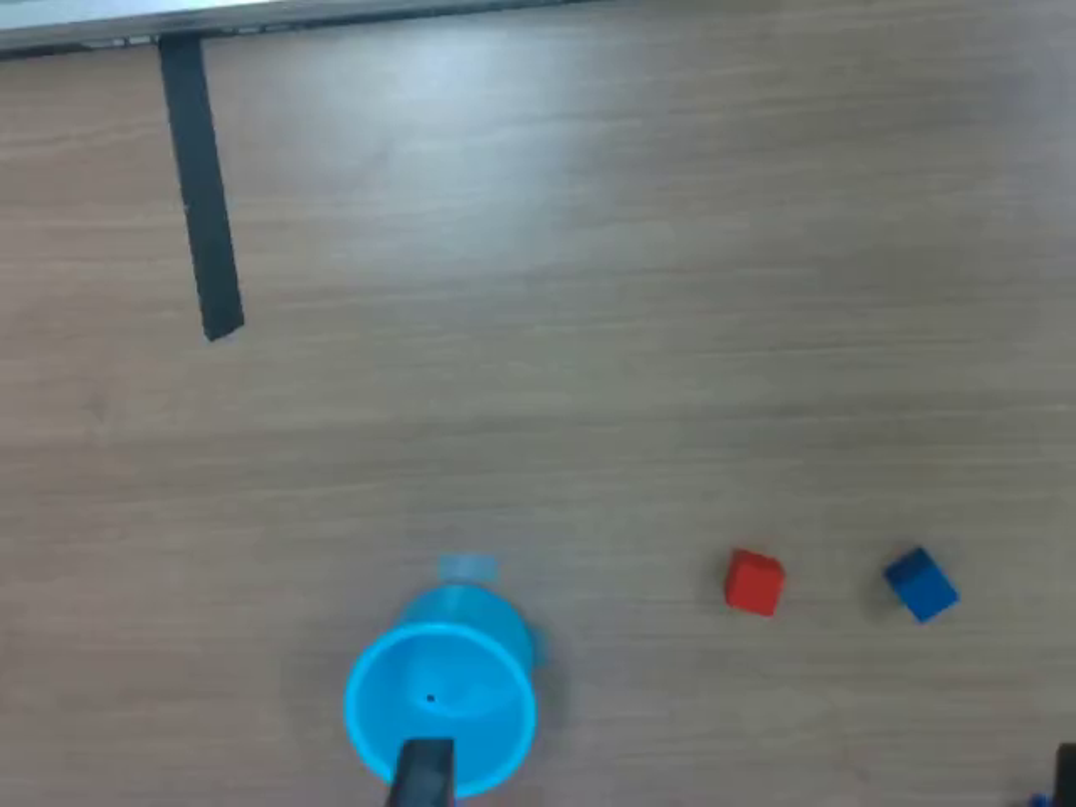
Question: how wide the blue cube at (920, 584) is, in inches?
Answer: 1.0

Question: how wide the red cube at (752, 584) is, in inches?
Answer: 1.1

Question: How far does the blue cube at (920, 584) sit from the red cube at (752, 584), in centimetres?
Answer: 8.6

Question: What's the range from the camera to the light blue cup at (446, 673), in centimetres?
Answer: 60.0

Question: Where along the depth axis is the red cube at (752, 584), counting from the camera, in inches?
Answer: 21.8

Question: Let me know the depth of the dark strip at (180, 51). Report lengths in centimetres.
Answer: 54.0

